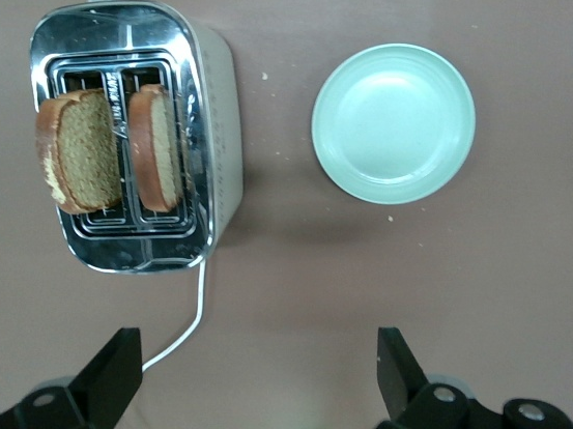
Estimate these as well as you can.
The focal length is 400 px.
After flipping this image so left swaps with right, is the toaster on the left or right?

Right.

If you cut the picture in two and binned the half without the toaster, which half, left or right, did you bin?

Right.

